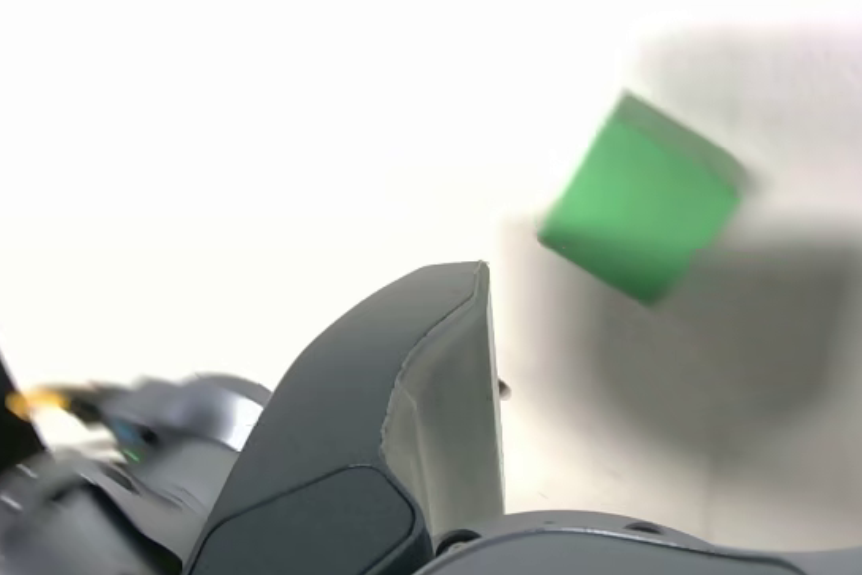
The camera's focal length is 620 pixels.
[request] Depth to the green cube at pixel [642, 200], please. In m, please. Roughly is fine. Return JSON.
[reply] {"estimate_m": 0.16}
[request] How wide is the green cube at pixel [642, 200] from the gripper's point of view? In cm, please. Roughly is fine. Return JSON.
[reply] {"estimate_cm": 4}
